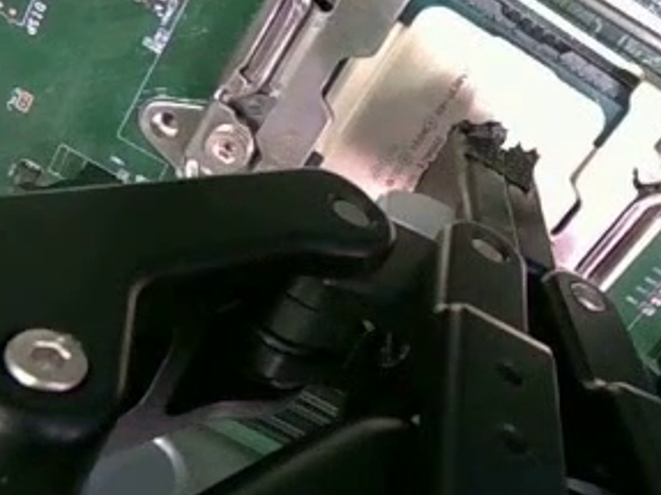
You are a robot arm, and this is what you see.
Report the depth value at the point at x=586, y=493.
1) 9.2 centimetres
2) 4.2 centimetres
1)
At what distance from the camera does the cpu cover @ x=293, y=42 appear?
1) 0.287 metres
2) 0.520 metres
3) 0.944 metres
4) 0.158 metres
4)
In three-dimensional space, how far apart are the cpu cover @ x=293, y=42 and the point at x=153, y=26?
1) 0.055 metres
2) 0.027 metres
2)
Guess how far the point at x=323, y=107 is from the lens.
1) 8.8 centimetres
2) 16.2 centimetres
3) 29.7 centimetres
2)
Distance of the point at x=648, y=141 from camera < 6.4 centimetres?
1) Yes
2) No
2)
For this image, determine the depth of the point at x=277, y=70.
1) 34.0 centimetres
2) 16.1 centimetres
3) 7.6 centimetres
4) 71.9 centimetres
2)
